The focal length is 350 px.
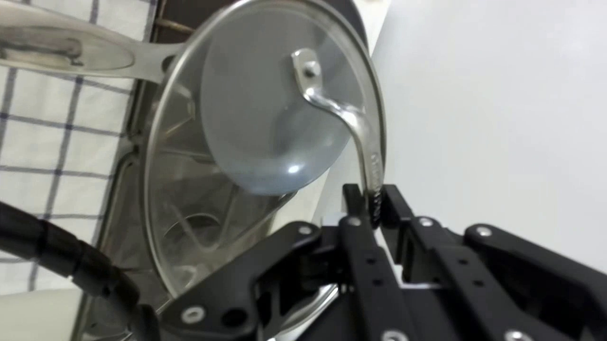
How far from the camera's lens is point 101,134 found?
289 mm

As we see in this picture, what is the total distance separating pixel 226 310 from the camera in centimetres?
8.5

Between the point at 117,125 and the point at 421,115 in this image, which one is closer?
the point at 117,125

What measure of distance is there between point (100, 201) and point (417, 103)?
16.12 inches

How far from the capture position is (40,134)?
26.3cm

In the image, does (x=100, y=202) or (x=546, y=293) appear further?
(x=100, y=202)

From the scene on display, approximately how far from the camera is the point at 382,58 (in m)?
0.523

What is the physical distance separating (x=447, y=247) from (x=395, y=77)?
0.449 meters

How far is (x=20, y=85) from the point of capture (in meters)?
0.246

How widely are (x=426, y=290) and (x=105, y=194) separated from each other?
0.990ft

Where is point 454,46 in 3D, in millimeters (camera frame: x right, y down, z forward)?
(202, -172, 475)

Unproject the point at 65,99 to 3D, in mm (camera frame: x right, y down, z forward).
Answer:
(-183, -56, 265)

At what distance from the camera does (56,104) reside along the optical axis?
0.862 ft

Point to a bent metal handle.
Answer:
[357,125]

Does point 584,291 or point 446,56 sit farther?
point 446,56

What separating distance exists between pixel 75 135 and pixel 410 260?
275 millimetres

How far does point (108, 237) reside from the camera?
12.90 inches

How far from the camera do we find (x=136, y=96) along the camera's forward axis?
29.8 cm
